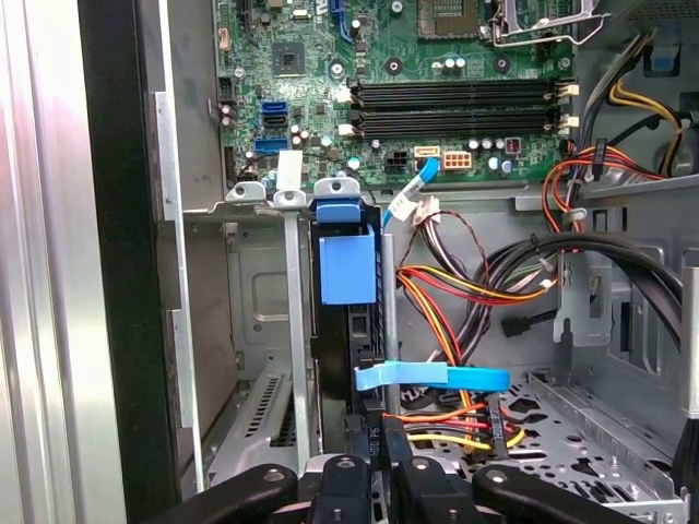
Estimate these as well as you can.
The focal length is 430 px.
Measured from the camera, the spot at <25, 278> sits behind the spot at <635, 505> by 0.154 m.
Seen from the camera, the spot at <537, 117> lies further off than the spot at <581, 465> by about 0.080 m.
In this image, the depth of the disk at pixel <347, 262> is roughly 0.163 m.
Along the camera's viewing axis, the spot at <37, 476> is 0.327 m out.
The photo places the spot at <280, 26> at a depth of 0.289 m.
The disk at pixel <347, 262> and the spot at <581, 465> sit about 0.161 m from each other.
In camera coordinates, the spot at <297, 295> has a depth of 0.167 m.
